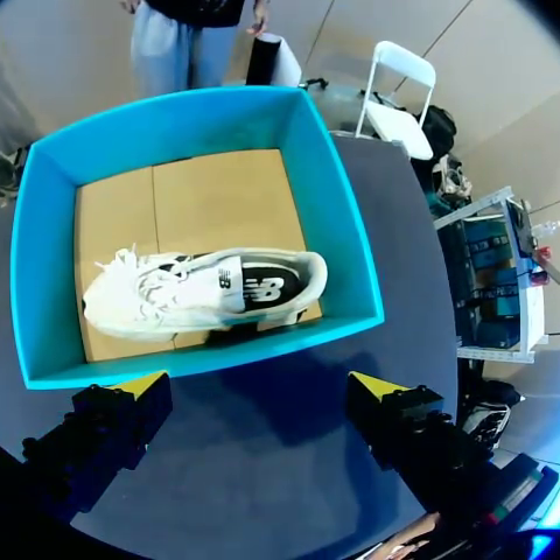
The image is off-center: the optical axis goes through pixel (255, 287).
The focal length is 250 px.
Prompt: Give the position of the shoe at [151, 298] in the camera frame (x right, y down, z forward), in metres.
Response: (-0.110, 0.011, 0.233)

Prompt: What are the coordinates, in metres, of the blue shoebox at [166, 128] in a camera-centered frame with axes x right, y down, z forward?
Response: (-0.124, -0.211, 0.262)

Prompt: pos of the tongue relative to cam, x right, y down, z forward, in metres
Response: (-0.043, 0.000, 0.227)

